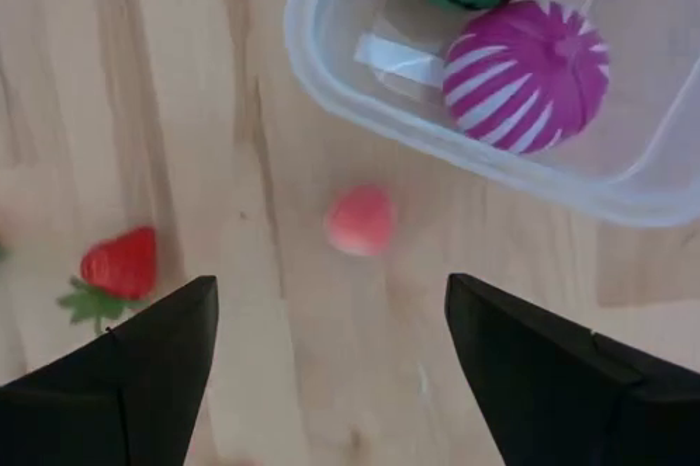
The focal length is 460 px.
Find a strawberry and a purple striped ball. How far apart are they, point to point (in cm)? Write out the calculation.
Strawberry: pixel (118, 267), depth ≈ 19.6 cm
Purple striped ball: pixel (527, 66), depth ≈ 15.0 cm
Gap in the image plane ≈ 16.9 cm
Depth gap = 19.6 - 15.0 = 4.6 cm
Distance = √(gap in the image plane² + depth gap²) = √(16.9² + 4.6²) = 17.5 cm
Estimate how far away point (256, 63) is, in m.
0.199
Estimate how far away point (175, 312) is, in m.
0.082
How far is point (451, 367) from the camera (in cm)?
21.5
